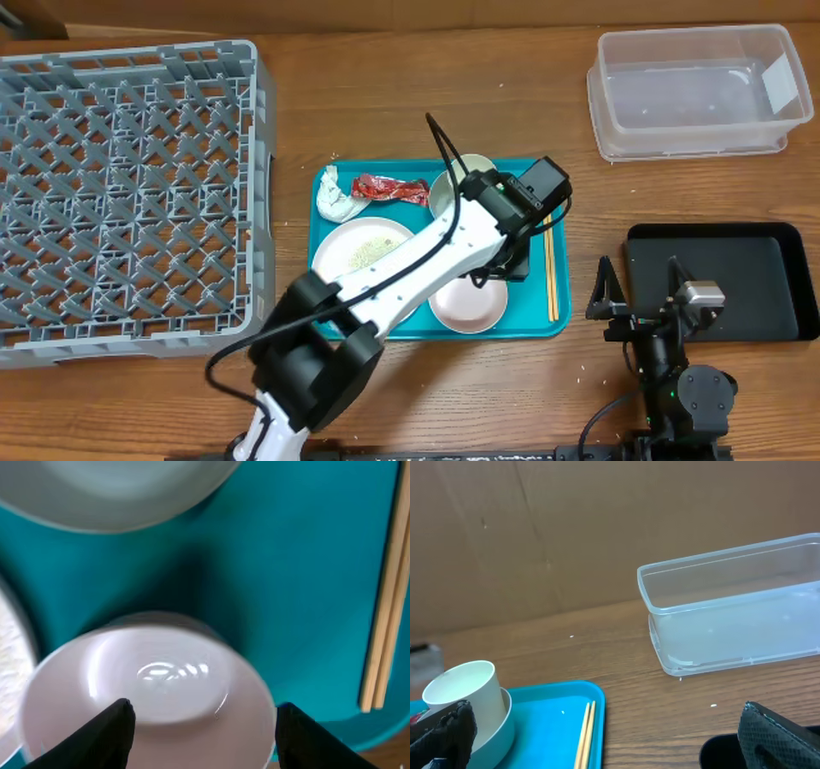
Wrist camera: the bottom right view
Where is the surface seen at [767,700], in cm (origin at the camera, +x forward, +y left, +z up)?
(31.6, -17.1, -9.6)

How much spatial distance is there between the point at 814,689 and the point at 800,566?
26.0 centimetres

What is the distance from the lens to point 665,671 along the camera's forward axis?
1.292 feet

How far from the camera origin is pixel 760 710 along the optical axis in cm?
8.6

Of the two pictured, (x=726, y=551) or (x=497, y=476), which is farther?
(x=497, y=476)

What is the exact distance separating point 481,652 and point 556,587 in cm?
20.7

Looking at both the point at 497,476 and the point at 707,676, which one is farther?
the point at 497,476

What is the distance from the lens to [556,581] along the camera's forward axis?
2.021ft

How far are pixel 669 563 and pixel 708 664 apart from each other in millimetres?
186

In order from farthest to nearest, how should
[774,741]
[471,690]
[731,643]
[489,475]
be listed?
[489,475] > [731,643] > [471,690] > [774,741]

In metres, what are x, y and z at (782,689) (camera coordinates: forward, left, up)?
(0.324, -0.192, -0.086)

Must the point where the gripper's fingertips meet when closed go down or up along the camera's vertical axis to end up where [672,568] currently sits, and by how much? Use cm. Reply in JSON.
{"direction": "up", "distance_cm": 11.4}

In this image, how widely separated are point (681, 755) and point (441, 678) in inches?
10.88

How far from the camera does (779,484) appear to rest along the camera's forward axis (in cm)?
52.3

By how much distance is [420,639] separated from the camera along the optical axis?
26.53 inches

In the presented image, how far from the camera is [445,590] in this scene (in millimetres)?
627

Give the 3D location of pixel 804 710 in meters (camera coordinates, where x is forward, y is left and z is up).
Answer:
(0.295, -0.199, -0.100)

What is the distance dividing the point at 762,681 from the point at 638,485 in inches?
15.61

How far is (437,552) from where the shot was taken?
1.916 feet

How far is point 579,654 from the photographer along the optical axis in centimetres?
47.4

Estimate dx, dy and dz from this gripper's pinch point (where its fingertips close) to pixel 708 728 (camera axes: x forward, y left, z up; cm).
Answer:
(20.3, -10.3, -8.6)

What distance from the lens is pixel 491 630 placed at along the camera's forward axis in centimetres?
63.6

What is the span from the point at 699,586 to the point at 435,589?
582 mm

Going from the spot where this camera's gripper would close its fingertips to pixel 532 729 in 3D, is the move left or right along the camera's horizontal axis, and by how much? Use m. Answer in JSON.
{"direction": "left", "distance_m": 0.098}

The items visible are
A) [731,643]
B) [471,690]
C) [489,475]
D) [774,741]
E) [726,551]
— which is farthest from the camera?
[489,475]

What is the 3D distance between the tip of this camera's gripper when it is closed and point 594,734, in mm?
235
